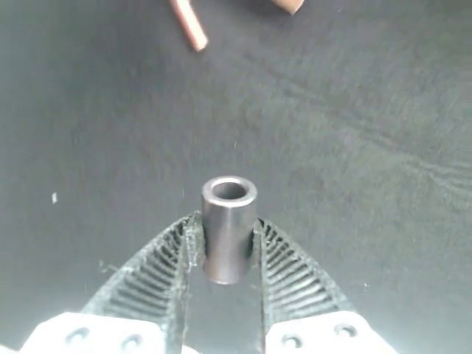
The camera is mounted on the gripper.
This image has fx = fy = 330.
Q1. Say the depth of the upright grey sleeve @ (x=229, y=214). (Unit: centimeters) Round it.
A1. 11cm.

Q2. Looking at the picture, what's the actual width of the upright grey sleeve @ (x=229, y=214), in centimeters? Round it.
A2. 2cm.

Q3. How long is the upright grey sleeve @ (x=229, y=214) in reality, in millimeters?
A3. 42mm.

